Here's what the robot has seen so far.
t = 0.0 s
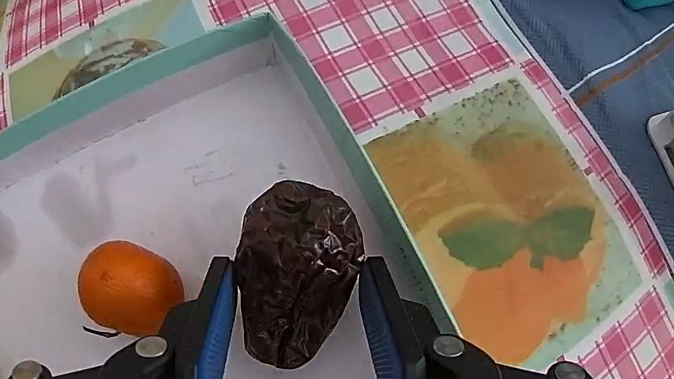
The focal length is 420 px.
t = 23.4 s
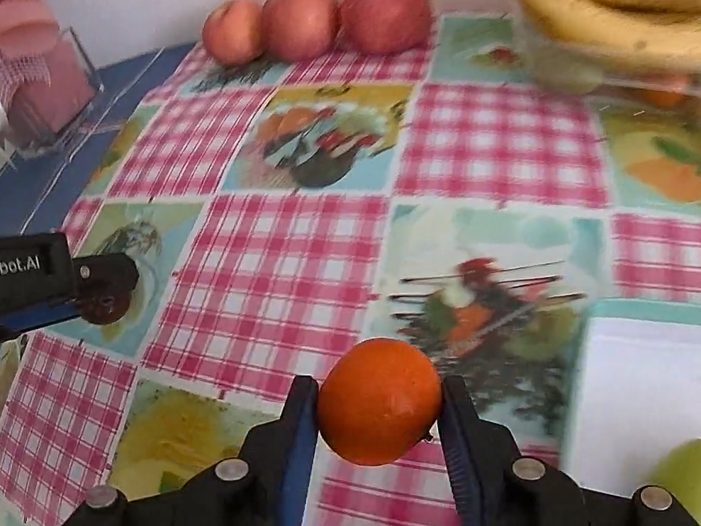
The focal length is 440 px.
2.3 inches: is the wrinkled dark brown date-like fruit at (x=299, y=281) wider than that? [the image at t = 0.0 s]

No

